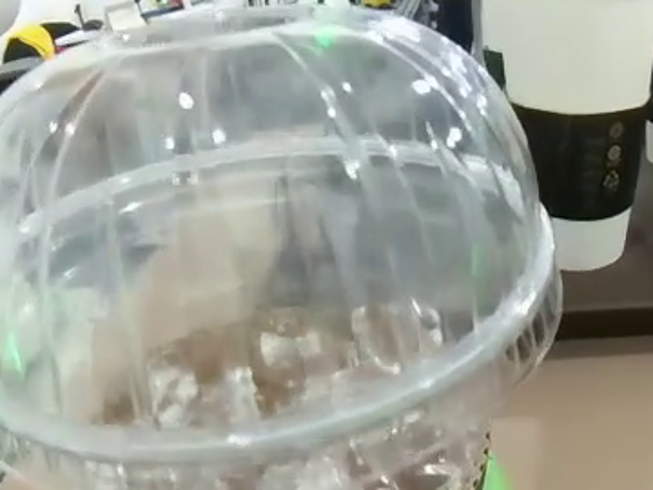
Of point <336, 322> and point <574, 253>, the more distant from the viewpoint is point <574, 253>.
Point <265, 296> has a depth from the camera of 8.8 cm.
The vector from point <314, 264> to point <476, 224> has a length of 2.4 cm.
